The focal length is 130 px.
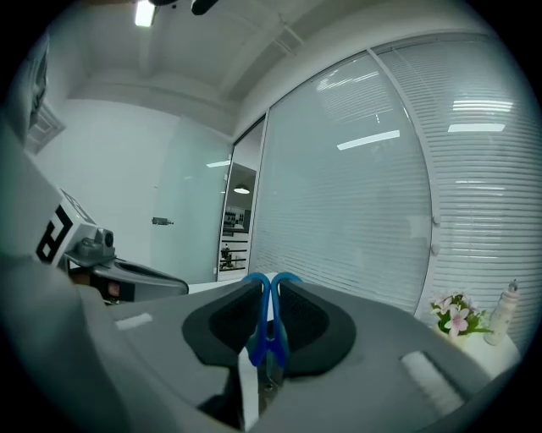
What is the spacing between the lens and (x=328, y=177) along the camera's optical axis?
0.652 metres

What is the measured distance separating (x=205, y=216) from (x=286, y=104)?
5.607ft

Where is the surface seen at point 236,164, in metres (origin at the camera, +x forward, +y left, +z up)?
(2.138, 0.614, 0.901)

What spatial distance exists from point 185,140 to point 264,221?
5.267ft

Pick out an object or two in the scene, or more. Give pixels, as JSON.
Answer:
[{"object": "scissors", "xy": [269, 325]}]

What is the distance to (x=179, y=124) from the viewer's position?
1.327 metres

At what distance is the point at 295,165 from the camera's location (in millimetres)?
858

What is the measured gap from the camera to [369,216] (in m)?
0.472

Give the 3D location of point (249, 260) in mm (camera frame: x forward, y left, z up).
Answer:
(1145, 205, -428)

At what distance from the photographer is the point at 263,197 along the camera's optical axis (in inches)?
43.08

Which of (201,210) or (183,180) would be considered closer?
(183,180)

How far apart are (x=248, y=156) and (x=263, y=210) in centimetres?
161.2

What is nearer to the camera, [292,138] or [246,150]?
[292,138]

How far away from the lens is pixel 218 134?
1.797 meters

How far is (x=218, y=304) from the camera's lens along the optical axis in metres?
0.061

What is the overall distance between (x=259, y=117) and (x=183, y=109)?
50.15 inches

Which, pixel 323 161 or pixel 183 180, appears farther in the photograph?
pixel 183 180

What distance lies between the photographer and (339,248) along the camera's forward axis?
56.0cm
